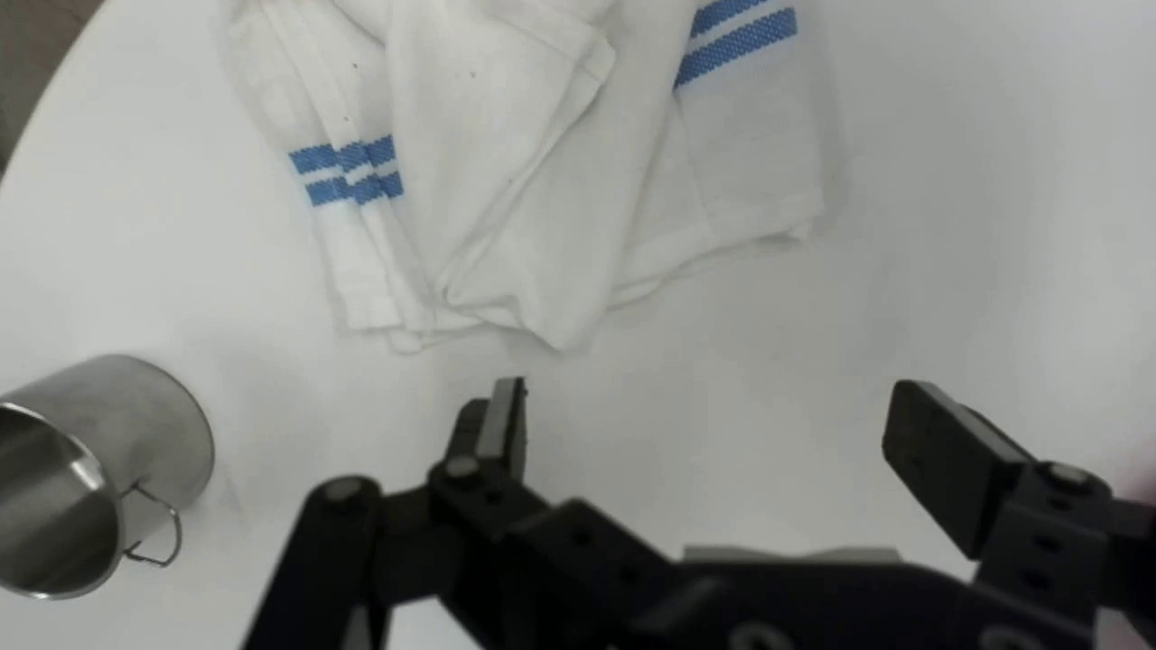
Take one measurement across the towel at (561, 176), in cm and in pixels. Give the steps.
Real size ≈ 22.3 cm
Opposite edges: (295, 176), (825, 176)
Size in the image = 825 − 295 = 530 px
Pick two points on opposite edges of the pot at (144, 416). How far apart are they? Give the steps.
Real size ≈ 10.5 cm
Opposite edges: (107, 356), (107, 580)
Size in the image = 580 − 356 = 224 px
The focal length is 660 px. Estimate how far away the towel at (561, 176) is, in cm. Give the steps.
Depth = focal length × real size / size in the image = 660 × 22.3 / 530 = 27.8 cm
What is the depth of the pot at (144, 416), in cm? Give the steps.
Depth = focal length × real size / size in the image = 660 × 10.5 / 224 = 30.9 cm
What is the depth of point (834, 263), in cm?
27.7
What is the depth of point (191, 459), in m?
0.324
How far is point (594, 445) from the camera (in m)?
0.315
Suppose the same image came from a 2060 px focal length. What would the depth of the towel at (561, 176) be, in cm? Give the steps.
Depth = focal length × real size / size in the image = 2060 × 22.3 / 530 = 86.7 cm
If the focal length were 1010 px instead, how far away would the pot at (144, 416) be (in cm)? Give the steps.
Depth = focal length × real size / size in the image = 1010 × 10.5 / 224 = 47.3 cm
